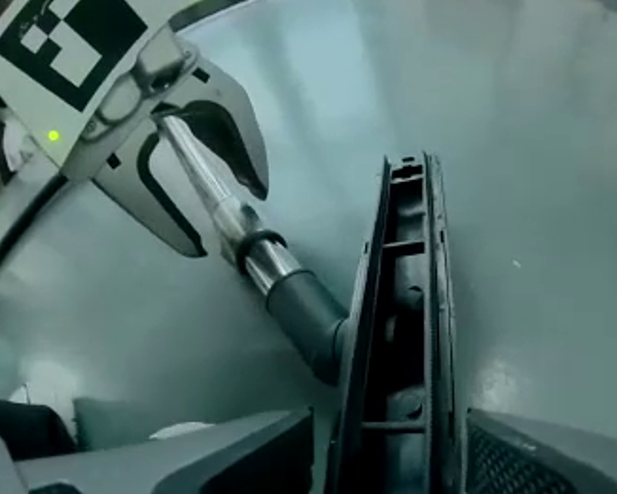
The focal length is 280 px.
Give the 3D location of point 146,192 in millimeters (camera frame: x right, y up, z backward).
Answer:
(-109, 37, -193)

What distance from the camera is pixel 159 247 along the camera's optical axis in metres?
0.33

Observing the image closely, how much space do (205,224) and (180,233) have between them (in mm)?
118

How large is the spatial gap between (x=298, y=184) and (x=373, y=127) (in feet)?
0.37

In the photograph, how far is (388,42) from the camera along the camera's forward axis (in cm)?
48.6

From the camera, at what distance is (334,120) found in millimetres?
354

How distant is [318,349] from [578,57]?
598 millimetres

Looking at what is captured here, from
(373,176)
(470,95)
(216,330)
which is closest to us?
(216,330)

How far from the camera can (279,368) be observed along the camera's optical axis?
0.20 m

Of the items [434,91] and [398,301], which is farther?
[434,91]

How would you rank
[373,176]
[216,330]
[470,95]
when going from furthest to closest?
[470,95], [373,176], [216,330]

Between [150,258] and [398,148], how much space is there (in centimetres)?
29.4

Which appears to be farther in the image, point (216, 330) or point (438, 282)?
point (216, 330)

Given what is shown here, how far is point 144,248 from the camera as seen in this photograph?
341 millimetres

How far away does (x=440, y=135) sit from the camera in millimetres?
274

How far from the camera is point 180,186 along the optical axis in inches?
15.43

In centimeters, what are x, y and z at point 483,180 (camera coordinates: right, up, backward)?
(15.1, 6.2, -22.0)

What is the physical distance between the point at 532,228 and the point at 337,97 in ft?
1.05

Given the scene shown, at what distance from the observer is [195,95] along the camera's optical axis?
0.20 m

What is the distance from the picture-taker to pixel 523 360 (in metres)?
0.13

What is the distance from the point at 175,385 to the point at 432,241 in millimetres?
224

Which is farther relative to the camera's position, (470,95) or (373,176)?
(470,95)

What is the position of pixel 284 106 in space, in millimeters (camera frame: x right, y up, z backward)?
(-42, 208, -424)
